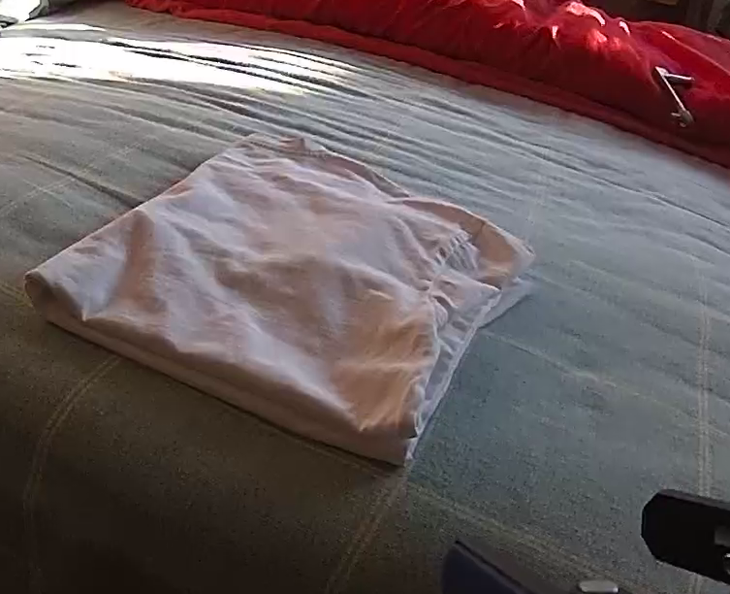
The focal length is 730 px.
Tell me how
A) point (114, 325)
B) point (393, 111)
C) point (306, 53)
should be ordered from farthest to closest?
point (306, 53)
point (393, 111)
point (114, 325)

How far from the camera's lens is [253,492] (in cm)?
31.0

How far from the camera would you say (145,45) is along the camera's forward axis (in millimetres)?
913

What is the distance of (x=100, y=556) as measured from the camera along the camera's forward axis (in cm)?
31.6

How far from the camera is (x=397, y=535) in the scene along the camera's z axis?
30.6cm

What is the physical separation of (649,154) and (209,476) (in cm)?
77.0

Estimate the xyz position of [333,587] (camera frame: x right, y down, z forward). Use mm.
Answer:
(-10, 125, 296)

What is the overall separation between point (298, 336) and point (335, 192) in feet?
0.570

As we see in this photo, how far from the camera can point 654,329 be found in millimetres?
495

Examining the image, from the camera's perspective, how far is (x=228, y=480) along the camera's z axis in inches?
12.30

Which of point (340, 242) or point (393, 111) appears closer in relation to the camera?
point (340, 242)

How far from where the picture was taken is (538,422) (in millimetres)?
379

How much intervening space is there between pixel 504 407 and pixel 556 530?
0.082 meters

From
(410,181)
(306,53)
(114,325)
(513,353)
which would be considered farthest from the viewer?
(306,53)

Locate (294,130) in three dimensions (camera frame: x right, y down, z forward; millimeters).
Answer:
(-64, -161, 686)

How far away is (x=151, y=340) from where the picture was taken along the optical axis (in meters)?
0.351

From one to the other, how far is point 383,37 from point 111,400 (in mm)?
857

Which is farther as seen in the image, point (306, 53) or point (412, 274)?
point (306, 53)

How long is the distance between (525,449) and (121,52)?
29.47 inches

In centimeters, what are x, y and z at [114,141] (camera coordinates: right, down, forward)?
(-20.9, -13.7, 58.4)

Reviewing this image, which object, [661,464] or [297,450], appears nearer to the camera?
[297,450]

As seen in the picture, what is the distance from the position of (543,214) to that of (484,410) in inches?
12.07

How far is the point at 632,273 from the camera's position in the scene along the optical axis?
0.562 m
